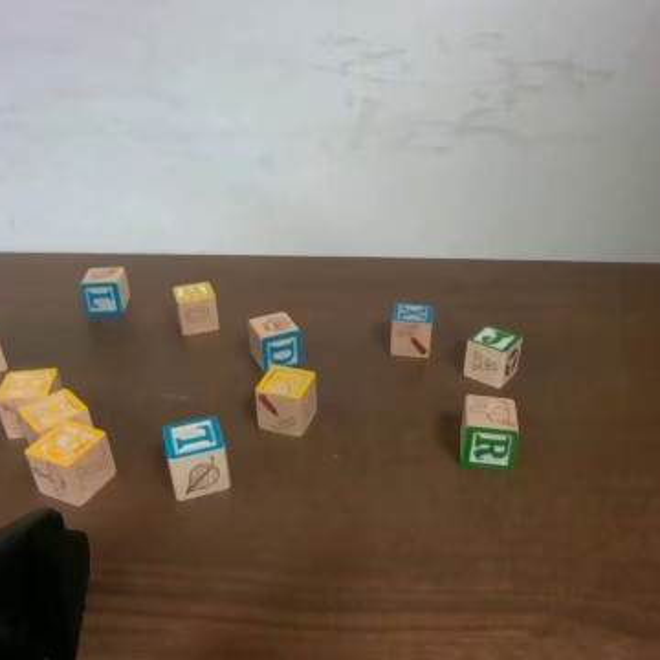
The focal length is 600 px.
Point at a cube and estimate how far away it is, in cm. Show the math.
Pixel: (193, 439)
Endpoints: (189, 420), (205, 494)
Span in the image = √((205 − 189)² + (494 − 420)²) = 76 px
Actual span ≈ 4.1 cm
Depth = focal length × actual span / span in the image = 600 × 4.1 / 76 = 32.4 cm
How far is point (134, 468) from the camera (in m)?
0.348
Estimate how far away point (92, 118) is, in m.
0.559
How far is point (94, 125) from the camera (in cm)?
56.3
